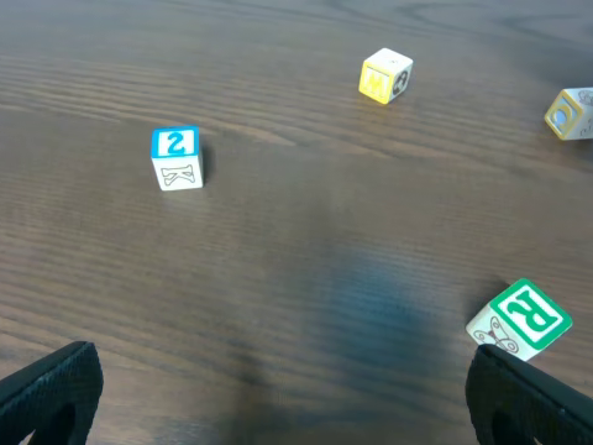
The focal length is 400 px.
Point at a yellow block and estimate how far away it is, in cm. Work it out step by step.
Position in the image: (384, 78)
Endpoints: (374, 99), (393, 52)
Size in pixels = √((393 − 374)² + (99 − 52)²) = 51 px
Real size ≈ 4.0 cm
Distance from the camera = focal length × real size / size in pixels = 400 × 4.0 / 51 = 31.4 cm
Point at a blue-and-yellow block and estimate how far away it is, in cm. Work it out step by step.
Position in the image: (575, 113)
Endpoints: (576, 88), (576, 140)
Size in pixels = 140 − 88 = 52 px
Real size ≈ 4.0 cm
Distance from the camera = focal length × real size / size in pixels = 400 × 4.0 / 52 = 30.8 cm
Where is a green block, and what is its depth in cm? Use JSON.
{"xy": [519, 322], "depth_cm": 19.1}
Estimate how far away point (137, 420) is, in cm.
18.8
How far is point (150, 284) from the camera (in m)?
0.231
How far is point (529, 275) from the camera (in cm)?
24.2
